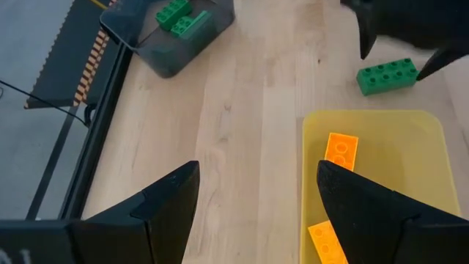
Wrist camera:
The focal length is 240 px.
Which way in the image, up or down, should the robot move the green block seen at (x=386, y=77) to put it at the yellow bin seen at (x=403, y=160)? Down.
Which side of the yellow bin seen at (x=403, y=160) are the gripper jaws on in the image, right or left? Left.
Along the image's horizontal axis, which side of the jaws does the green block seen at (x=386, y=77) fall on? Right.
